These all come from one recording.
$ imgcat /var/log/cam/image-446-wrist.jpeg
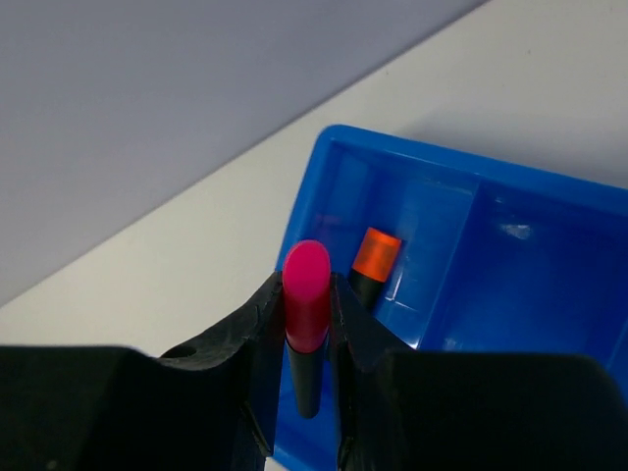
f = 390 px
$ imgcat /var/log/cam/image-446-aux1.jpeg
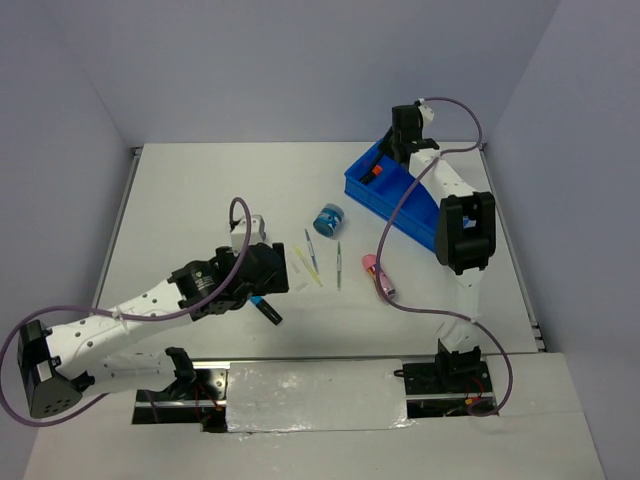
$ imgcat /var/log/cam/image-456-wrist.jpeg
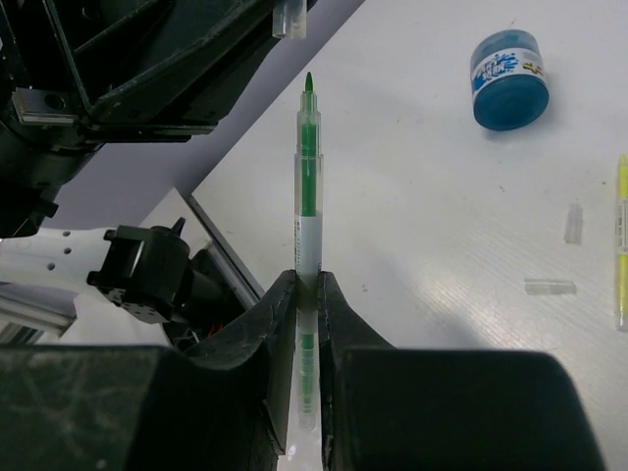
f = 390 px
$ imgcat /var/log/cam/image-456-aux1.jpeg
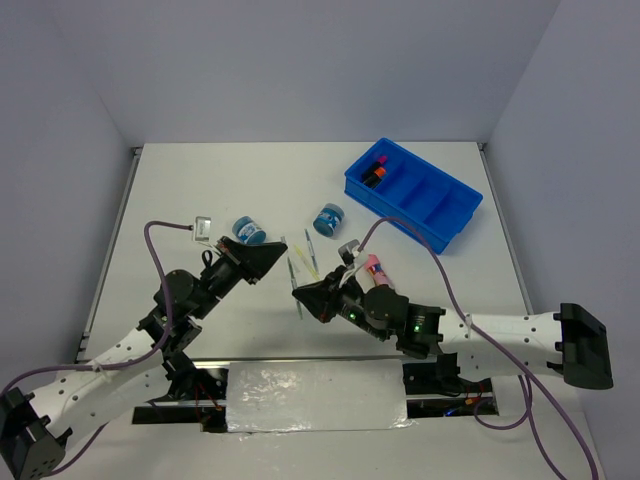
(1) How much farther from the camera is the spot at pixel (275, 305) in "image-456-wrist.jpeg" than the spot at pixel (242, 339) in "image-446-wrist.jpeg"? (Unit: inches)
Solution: 0.9 inches
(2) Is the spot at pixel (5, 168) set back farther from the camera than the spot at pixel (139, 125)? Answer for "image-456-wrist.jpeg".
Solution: yes
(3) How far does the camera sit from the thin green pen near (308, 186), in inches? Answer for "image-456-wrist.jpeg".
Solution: 5.1 inches
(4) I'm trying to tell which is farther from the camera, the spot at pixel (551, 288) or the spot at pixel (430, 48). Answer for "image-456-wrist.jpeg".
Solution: the spot at pixel (430, 48)
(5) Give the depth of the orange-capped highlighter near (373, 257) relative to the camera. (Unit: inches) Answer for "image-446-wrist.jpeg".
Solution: 10.5 inches
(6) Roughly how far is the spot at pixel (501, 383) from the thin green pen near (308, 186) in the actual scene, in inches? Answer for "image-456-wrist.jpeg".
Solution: 4.1 inches
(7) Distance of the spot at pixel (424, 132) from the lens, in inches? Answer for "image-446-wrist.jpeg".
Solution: 11.0 inches
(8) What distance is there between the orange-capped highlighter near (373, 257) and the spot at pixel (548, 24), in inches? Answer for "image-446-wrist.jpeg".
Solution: 7.5 inches
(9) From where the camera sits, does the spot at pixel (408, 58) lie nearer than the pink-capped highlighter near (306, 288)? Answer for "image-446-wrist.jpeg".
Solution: no
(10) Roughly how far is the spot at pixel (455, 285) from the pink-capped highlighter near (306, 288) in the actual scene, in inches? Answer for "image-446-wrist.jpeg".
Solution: 6.2 inches
